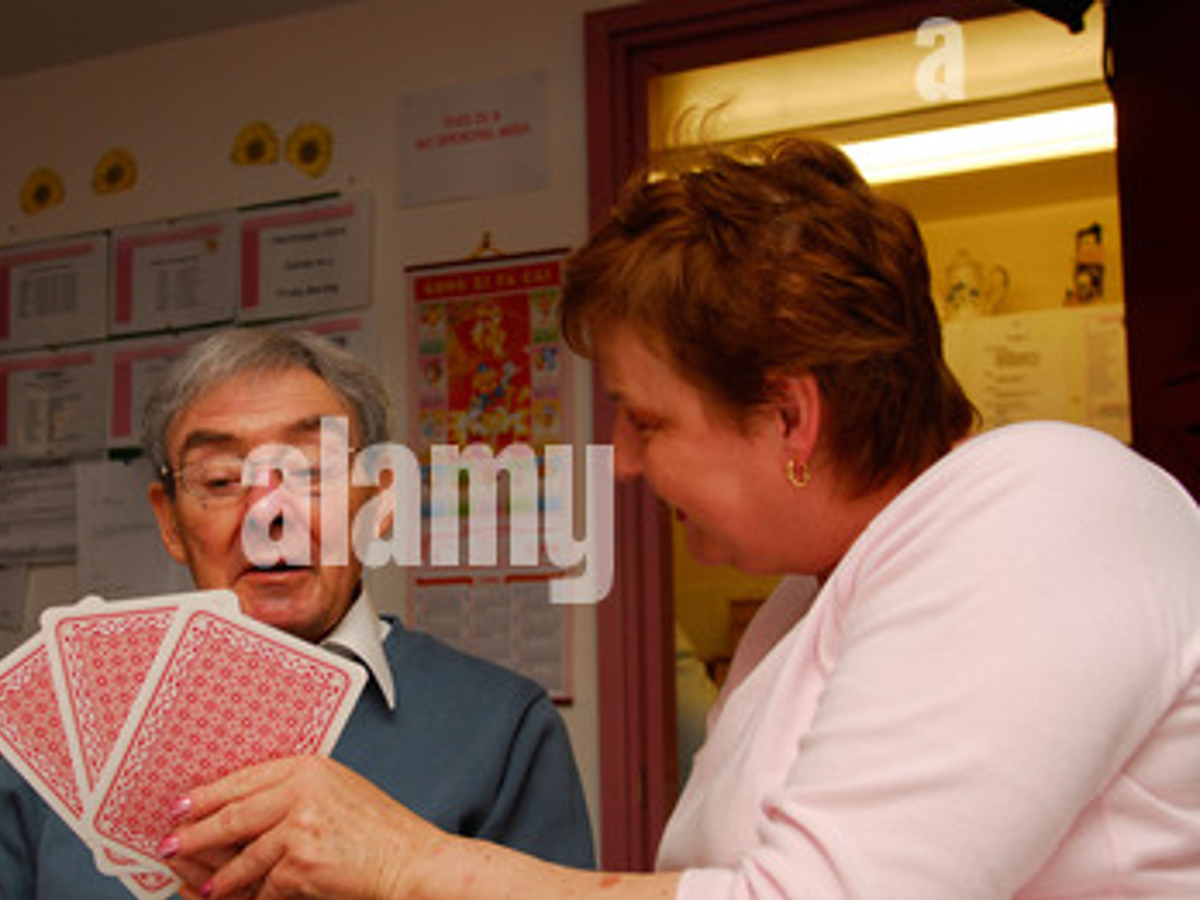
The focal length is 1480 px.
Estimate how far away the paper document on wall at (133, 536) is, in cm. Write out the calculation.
Endpoints: (134, 459), (134, 597)
Real span ≈ 29.4 cm
Span in pixels = 597 - 459 = 138 px
Depth = focal length · real span / span in pixels = 1480 · 29.4 / 138 = 315.3 cm
